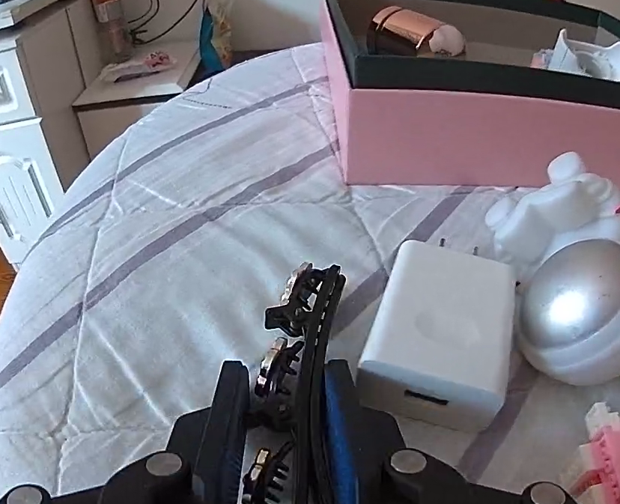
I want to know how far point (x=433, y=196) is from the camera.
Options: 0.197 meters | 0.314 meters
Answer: 0.197 meters
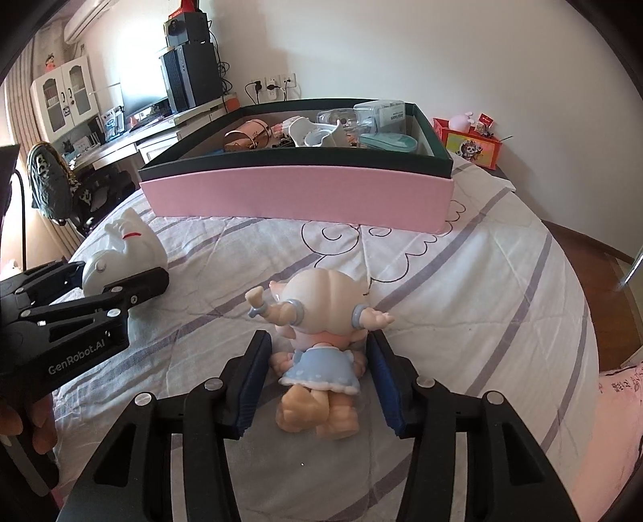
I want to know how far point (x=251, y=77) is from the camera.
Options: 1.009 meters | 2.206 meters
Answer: 1.009 meters
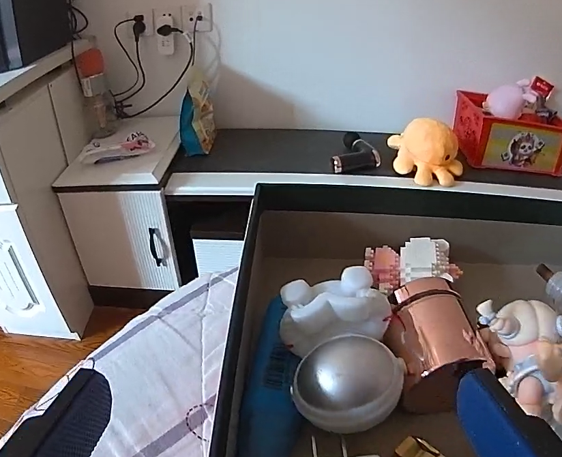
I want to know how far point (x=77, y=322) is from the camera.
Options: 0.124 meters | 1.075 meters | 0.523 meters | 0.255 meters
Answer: 1.075 meters
